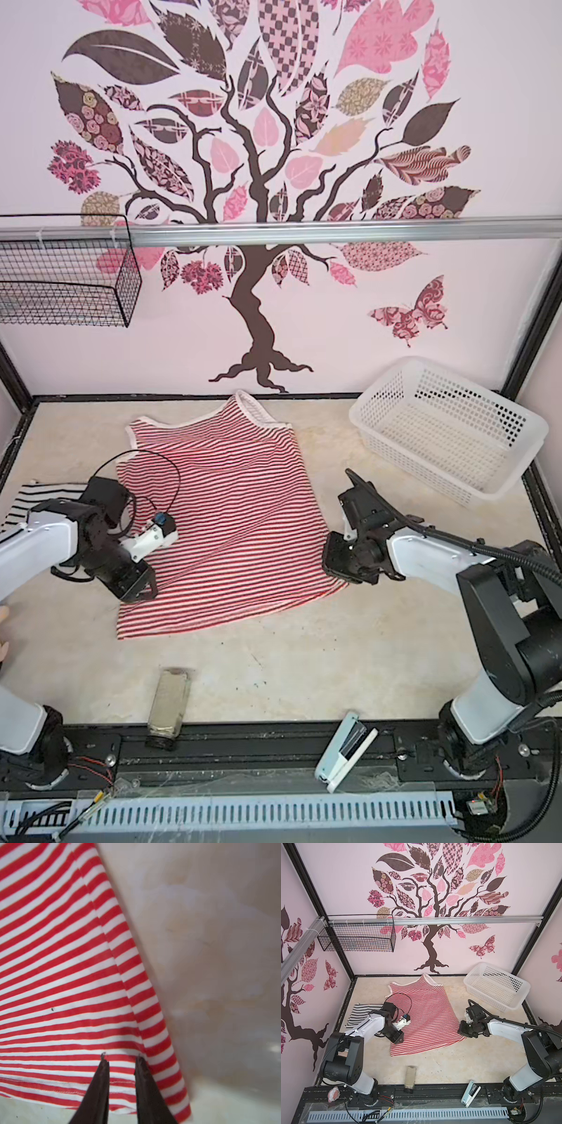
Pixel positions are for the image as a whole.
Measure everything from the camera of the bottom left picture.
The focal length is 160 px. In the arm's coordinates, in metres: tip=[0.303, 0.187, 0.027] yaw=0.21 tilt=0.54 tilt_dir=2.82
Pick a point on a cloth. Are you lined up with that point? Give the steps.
Cloth: at (36, 965)
Spot straight below the gripper: (127, 1057)
Offset right in the image ≈ -0.070 m
Offset up in the image ≈ 0.054 m
Image right, in the arm's axes = (cos(yaw), sin(yaw)) = (cos(0.21), sin(0.21)) = (0.978, 0.208)
Image up, in the arm's axes = (-sin(yaw), cos(yaw)) = (-0.208, 0.978)
Move = offset right × image right + offset up × image up = -0.070 × (0.978, 0.208) + 0.054 × (-0.208, 0.978) = (-0.080, 0.038) m
New position = tip + move = (0.303, 0.187) + (-0.080, 0.038) = (0.223, 0.225) m
Length of the move = √((-0.080)² + 0.038²) = 0.089 m
Lined up (within 0.02 m)? 0.089 ≥ 0.02, so no
